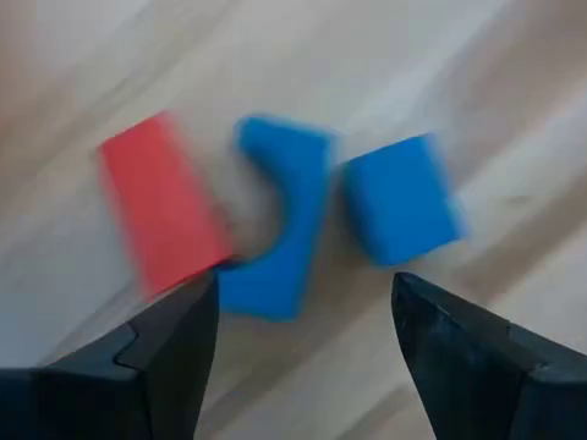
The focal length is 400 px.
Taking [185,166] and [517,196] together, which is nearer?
[185,166]

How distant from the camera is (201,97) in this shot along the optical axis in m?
0.150

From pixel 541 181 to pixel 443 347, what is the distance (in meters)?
0.115

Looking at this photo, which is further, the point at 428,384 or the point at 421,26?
the point at 421,26

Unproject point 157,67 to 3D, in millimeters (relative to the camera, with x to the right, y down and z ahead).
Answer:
(-52, -58, 148)

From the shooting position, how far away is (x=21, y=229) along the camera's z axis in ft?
0.473

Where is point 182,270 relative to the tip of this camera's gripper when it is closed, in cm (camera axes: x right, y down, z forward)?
(-4.1, -0.3, 1.9)

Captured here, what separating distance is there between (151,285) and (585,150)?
17.6 cm

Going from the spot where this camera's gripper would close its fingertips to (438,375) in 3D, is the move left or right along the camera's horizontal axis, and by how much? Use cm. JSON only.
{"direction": "right", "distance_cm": 2.6}

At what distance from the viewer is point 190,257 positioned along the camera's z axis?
0.129m

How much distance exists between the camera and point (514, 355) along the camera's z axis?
6.5cm

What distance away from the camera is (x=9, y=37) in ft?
0.469

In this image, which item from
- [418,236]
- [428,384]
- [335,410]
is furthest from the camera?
[335,410]

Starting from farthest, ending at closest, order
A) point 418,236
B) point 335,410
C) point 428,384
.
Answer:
1. point 335,410
2. point 418,236
3. point 428,384

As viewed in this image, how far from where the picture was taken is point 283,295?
0.121 m

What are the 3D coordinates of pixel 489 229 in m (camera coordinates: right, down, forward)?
(0.078, 0.004, 0.162)

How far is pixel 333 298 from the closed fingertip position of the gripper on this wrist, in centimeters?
4.9

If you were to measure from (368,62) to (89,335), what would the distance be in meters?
0.151

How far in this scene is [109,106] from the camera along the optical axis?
14.7cm

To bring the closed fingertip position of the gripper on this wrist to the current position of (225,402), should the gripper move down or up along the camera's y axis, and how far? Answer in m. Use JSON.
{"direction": "down", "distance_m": 0.051}

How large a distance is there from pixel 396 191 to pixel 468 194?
42 millimetres

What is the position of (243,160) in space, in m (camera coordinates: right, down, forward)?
(-0.019, -0.023, 0.152)

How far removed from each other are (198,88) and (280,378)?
11.7cm

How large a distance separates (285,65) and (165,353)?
122mm

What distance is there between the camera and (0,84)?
143 millimetres

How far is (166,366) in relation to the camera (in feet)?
0.214
